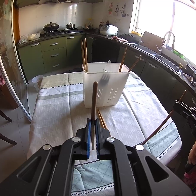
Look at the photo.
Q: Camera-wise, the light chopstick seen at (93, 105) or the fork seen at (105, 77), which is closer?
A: The light chopstick is nearer the lens.
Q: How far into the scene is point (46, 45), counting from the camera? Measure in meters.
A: That's 1.203 m.
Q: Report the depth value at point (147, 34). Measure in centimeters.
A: Close to 107.8 cm.
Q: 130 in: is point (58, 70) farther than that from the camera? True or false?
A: False
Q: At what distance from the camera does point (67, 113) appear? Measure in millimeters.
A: About 321 mm from the camera.
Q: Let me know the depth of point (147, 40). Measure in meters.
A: Approximately 1.109 m.
